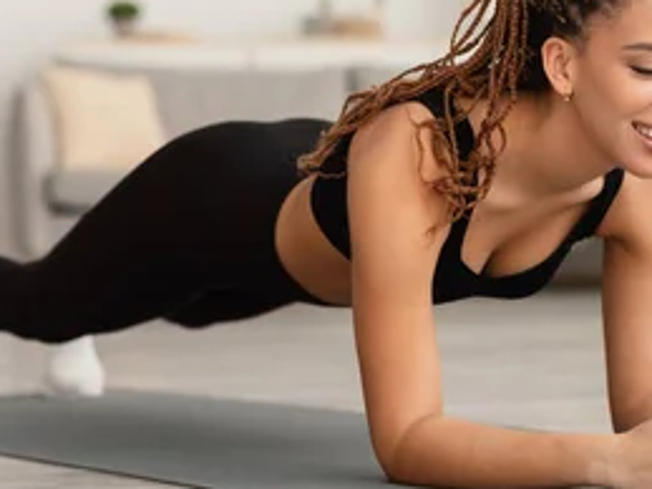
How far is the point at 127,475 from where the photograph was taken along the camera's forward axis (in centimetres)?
290

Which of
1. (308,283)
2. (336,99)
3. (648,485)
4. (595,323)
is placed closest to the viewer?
(648,485)

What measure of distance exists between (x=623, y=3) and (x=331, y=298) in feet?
2.27

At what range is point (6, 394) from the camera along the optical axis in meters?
4.03

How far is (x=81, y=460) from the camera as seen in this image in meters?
3.05

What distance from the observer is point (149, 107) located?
7.59 metres

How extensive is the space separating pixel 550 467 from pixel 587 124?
368mm

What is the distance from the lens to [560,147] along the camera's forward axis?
2.53 metres

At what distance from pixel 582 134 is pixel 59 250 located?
950 mm

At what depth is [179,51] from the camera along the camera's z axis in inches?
309

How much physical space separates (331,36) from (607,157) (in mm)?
5730

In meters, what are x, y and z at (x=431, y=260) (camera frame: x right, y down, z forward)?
(0.12, 0.02, 2.52)

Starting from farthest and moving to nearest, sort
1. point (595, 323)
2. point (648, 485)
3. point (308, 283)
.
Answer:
point (595, 323)
point (308, 283)
point (648, 485)

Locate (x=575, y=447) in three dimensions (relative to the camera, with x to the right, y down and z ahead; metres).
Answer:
(0.26, 0.21, 2.44)

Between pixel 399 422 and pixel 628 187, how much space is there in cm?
42

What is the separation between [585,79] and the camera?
95.9 inches

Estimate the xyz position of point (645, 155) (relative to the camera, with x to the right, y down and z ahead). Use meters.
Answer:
(0.34, -0.09, 2.42)

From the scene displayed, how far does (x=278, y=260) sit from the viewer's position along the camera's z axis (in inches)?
114

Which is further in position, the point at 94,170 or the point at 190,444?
the point at 94,170

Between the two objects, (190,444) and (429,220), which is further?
(190,444)

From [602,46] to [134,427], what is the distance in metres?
1.28

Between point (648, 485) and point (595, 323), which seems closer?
point (648, 485)

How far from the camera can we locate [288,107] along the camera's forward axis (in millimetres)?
7741
